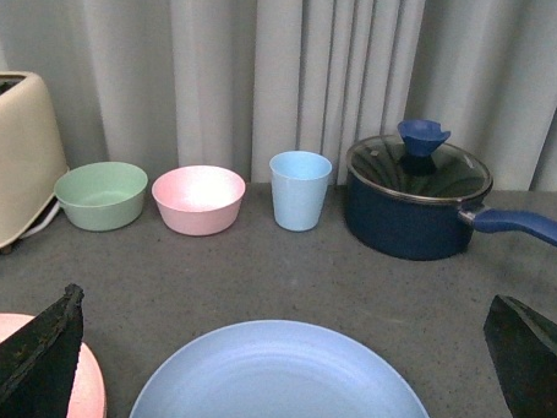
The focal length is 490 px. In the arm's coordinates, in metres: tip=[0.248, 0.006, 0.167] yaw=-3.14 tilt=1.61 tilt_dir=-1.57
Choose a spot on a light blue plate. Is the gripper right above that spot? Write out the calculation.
Light blue plate: pixel (283, 416)
Going straight down, the gripper lands: below the picture
Offset right in the picture ≈ 0.017 m
Offset up in the picture ≈ 0.182 m
Picture right, in the arm's axes = (cos(yaw), sin(yaw)) = (cos(-3.14), sin(-3.14)) = (-1.000, -0.002)
Picture up, in the arm's axes = (-sin(yaw), cos(yaw)) = (0.002, -1.000)
Move = offset right × picture right + offset up × picture up = 0.017 × (-1.000, -0.002) + 0.182 × (0.002, -1.000) = (-0.017, -0.182) m
New position = tip + move = (0.248, 0.006) + (-0.017, -0.182) = (0.231, -0.176) m
Length of the move = √((-0.017)² + (-0.182)²) = 0.183 m
Lined up (within 0.02 m)? 0.183 ≥ 0.02, so no
